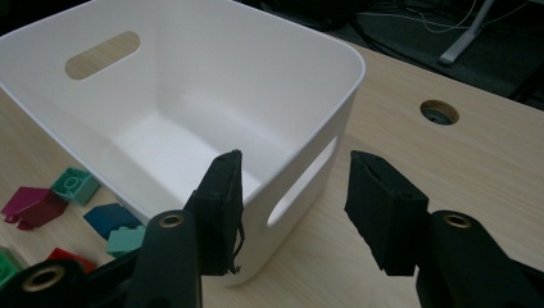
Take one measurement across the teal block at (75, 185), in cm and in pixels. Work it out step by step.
Actual size ≈ 4.0 cm
Opposite edges: (63, 174), (90, 198)
Size in the image = √((90 - 63)² + (198 - 174)²) = 36 px
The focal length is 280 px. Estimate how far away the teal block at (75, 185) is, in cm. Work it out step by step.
Depth = focal length × actual size / size in the image = 280 × 4.0 / 36 = 31.1 cm
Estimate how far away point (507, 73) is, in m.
1.470
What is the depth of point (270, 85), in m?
0.293
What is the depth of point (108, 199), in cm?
29.8
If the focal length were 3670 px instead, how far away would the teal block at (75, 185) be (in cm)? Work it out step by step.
Depth = focal length × actual size / size in the image = 3670 × 4.0 / 36 = 407.8 cm
